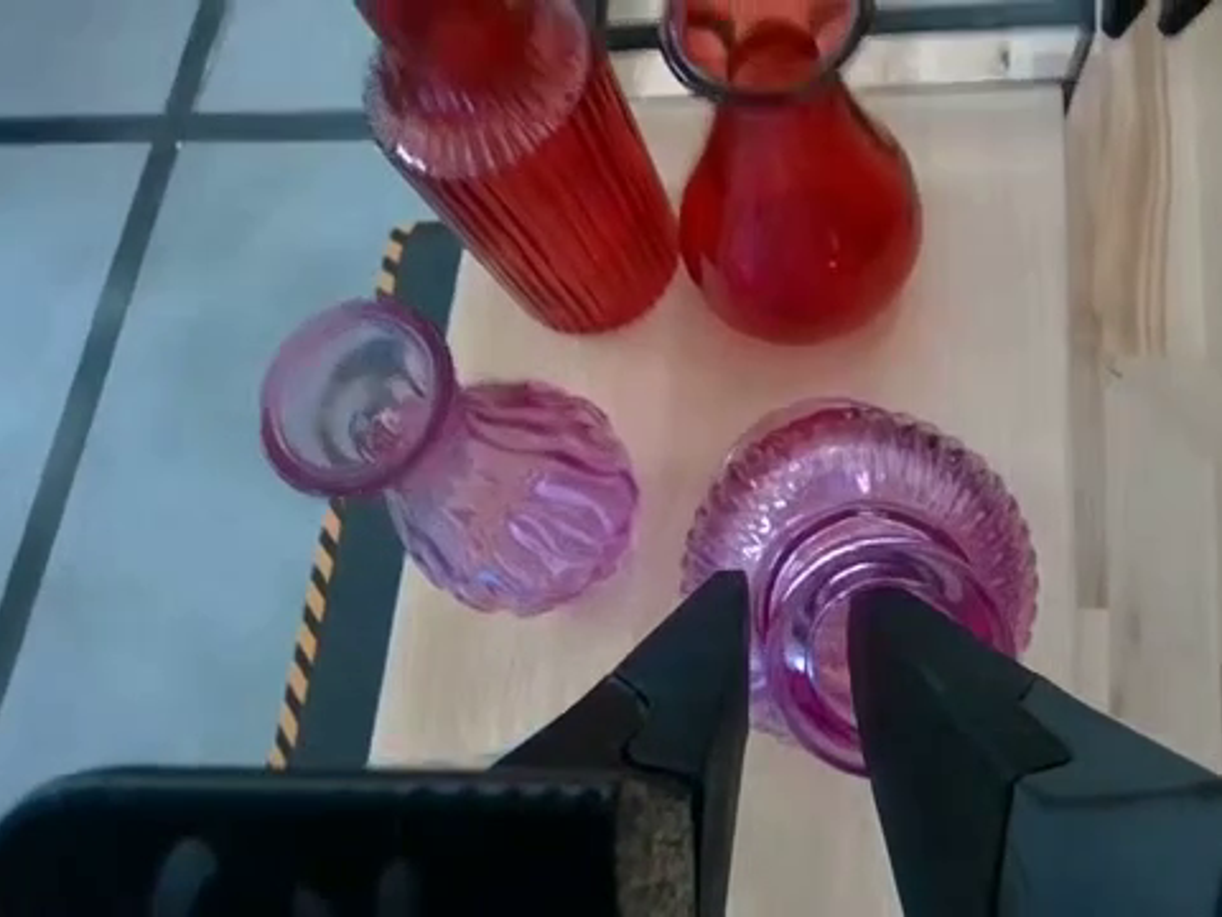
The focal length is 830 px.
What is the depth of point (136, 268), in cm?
163.2
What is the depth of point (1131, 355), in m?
0.380
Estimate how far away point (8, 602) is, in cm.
145.1
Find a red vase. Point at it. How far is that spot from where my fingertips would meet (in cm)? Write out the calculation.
Where the fingertips would meet: pixel (810, 610), depth ≈ 11.0 cm
Red vase: pixel (798, 220), depth ≈ 20.0 cm
Ahead = object depth - fingertip depth = 20.0 - 11.0 = 9.0 cm
Right of the fingertips ≈ 0.6 cm
Down from the fingertips ≈ -7.9 cm
Straight-line distance = sqrt(ahead^2 + right^2 + down^2) = sqrt(9.0^2 + 0.6^2 + (-7.9)^2) = 12.0 cm
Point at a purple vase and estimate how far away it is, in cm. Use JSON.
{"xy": [492, 459], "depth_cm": 17.7}
